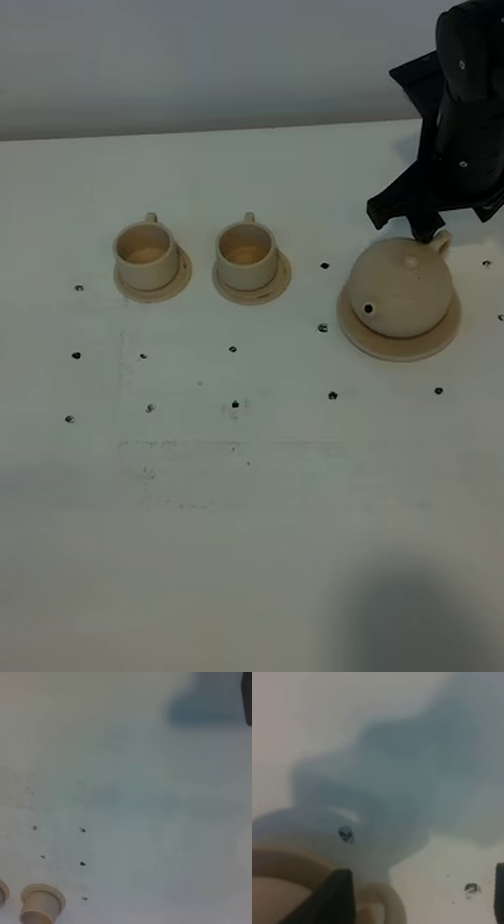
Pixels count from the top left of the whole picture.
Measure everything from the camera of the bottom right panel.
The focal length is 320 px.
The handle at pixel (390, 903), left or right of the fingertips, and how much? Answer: Left 1.4 cm.
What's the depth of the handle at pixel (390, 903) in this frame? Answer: 16.1 cm.
